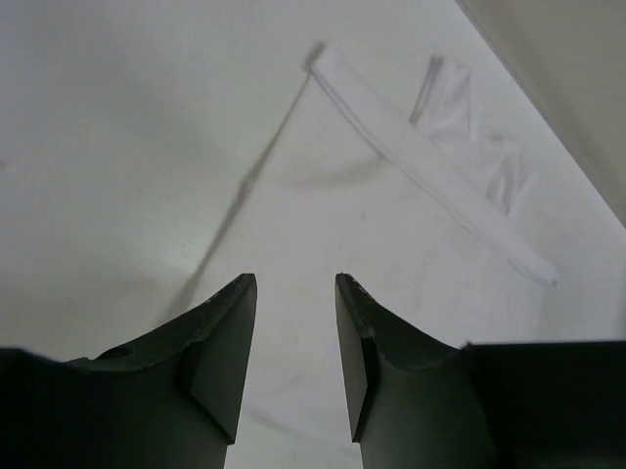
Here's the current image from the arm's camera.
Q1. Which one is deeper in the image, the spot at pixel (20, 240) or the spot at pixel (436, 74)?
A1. The spot at pixel (436, 74)

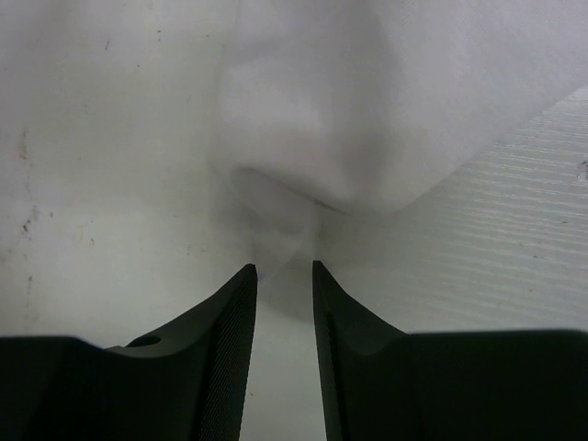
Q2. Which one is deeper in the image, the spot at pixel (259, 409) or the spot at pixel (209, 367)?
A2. The spot at pixel (259, 409)

